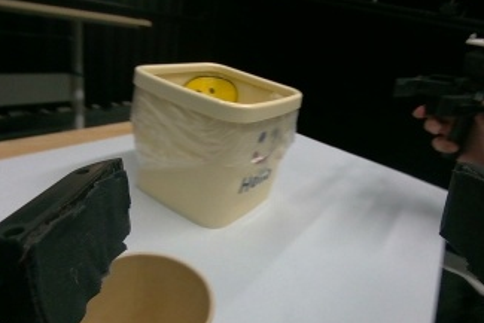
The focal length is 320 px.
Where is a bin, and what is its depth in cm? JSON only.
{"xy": [212, 142], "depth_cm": 31.9}
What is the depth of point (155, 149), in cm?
35.8
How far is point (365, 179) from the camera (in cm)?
59.7
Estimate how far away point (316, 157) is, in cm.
64.5
